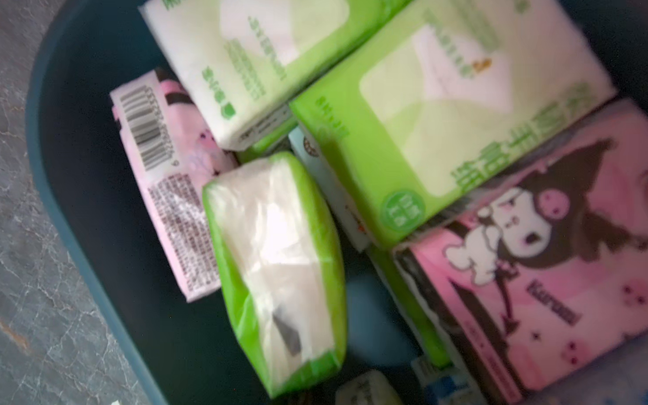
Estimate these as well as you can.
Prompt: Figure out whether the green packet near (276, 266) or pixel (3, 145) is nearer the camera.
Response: the green packet near (276, 266)

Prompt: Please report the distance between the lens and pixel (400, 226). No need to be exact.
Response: 9 cm

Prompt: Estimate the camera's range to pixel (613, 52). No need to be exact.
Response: 9 cm

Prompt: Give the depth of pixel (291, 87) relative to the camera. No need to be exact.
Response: 9 cm

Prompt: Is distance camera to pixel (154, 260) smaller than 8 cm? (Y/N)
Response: N

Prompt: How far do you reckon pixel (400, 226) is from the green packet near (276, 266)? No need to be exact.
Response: 4 cm

